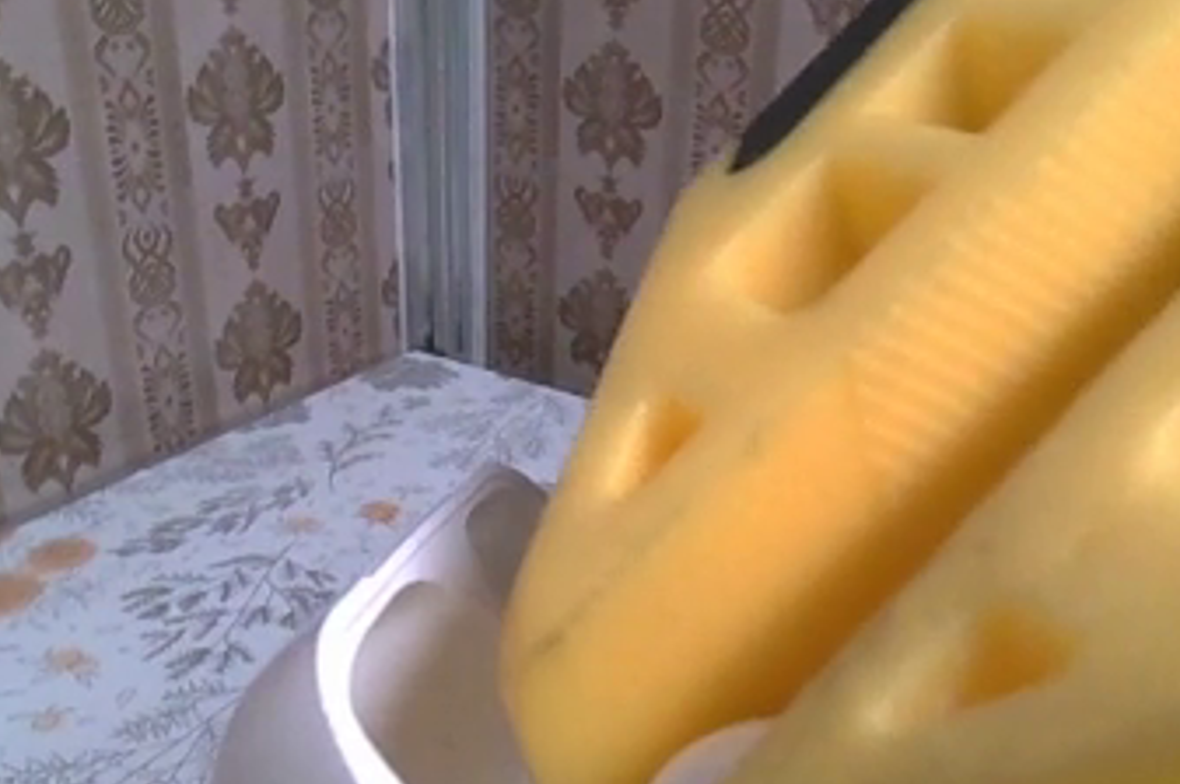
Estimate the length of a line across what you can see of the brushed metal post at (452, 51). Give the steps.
Real size ≈ 5.2 cm
Endpoints: (399, 53), (486, 51)
Size in pixels = sqrt((486 - 399)^2 + (53 - 51)^2) = 87 px
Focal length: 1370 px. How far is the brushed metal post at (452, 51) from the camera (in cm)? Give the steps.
Depth = focal length * real size / size in pixels = 1370 * 5.2 / 87 = 81.9 cm
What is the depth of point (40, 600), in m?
0.577
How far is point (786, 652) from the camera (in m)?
0.062
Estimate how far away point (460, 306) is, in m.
0.899
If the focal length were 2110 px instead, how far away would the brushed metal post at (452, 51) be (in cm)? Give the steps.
Depth = focal length * real size / size in pixels = 2110 * 5.2 / 87 = 126.1 cm
